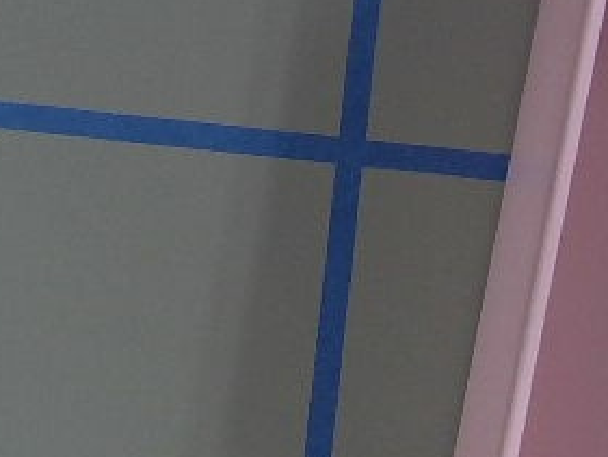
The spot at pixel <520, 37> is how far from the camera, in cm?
Roughly 38.0 centimeters.
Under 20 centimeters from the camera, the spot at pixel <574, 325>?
No.
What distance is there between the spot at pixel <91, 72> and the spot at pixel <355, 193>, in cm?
Roughly 10.7 centimeters.
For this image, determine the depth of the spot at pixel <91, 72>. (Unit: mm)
Roughly 374 millimeters.
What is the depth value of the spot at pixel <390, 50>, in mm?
Roughly 379 millimeters.
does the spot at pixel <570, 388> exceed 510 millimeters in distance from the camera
No.
